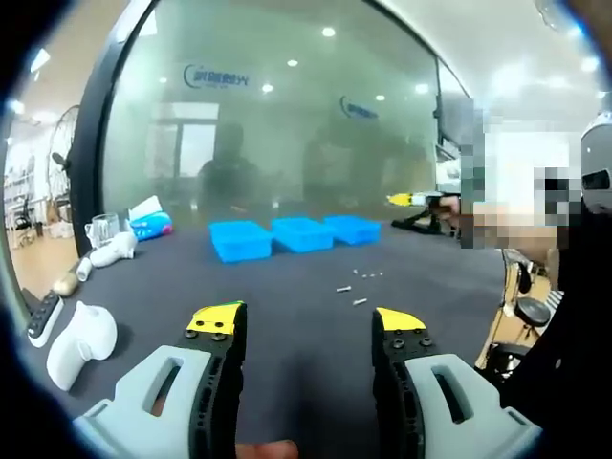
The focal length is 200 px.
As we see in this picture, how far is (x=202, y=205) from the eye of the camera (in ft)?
1.969

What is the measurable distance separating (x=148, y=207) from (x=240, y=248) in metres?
0.338

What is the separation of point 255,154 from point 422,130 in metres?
1.099

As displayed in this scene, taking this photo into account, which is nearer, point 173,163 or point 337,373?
point 337,373

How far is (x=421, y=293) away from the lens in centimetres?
30.1

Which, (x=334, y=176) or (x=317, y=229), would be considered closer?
(x=317, y=229)

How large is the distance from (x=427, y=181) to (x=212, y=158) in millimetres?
1320

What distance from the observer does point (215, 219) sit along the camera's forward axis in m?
0.634

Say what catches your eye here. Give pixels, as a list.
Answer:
- frosted glass wall (287, 123)

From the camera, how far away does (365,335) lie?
0.208m

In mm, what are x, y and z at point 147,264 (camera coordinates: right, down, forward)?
(-338, 87, 308)

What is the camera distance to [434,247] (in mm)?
570

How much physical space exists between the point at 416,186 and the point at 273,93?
1.011 metres

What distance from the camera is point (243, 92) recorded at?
1.872 feet

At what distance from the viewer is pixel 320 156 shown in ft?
2.575

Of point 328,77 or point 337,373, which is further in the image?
point 328,77

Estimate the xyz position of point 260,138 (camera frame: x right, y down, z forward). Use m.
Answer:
(-0.180, -0.292, 0.647)

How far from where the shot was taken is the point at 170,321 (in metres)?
0.183
